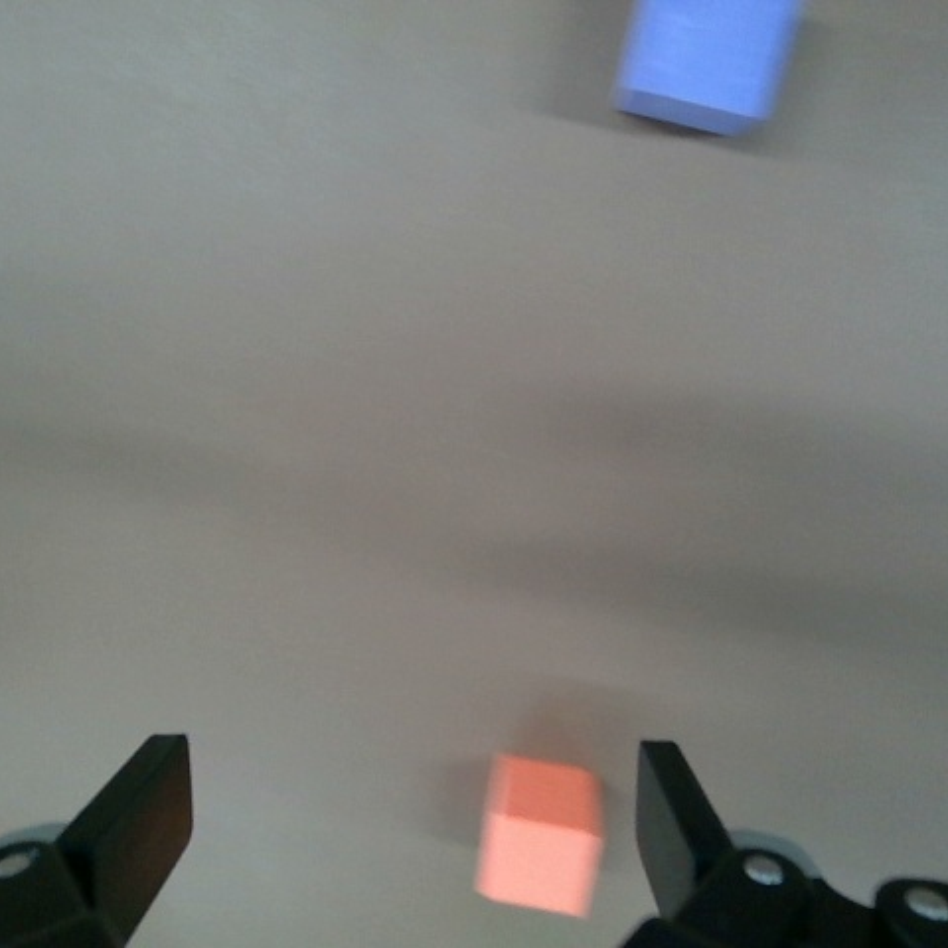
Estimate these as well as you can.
Which sideways move, left or right, lines the gripper up with the small sky-blue matte foam-looking cube @ <706, 60>? Format: JSON -> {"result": "right"}
In the image, should the block @ <542, 818> move up or down to reach the small sky-blue matte foam-looking cube @ <706, 60>? Format: JSON -> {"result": "up"}
To reach the small sky-blue matte foam-looking cube @ <706, 60>, which way would the block @ <542, 818> need to slide across the image, right or left? Format: JSON -> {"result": "right"}
